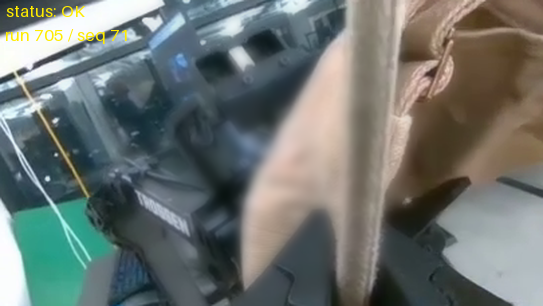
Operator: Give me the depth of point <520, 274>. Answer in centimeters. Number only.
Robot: 189
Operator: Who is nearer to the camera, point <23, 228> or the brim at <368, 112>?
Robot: brim at <368, 112>
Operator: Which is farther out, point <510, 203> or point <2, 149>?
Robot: point <2, 149>
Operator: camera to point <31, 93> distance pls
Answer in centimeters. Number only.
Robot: 333
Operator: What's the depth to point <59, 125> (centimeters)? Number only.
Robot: 341
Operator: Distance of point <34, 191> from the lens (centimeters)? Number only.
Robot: 347
